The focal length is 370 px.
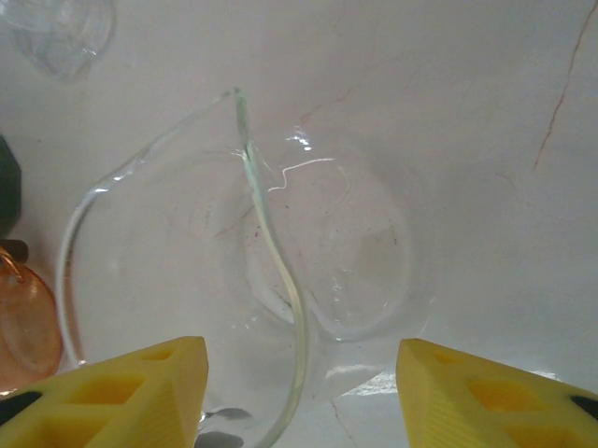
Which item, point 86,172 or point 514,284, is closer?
point 514,284

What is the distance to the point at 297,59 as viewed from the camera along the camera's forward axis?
0.182 meters

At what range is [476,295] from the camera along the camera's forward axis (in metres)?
0.157

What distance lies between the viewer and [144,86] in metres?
0.224

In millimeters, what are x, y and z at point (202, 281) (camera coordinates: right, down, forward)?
(-56, 34, 218)

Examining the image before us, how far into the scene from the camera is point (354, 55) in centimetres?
17.0

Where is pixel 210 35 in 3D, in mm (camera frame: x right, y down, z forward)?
(-48, -104, 201)

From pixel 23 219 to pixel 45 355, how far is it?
0.347 feet

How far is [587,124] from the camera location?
13.7cm

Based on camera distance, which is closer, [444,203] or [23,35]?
[444,203]

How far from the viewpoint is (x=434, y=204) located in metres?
0.161

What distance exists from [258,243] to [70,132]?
167 mm

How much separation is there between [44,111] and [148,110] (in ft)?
0.334

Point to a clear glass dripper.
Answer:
(281, 262)

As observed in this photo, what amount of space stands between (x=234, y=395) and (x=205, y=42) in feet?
0.666

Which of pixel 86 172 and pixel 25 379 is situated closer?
pixel 86 172

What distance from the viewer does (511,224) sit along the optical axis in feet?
0.492

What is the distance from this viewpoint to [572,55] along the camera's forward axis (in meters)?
0.137
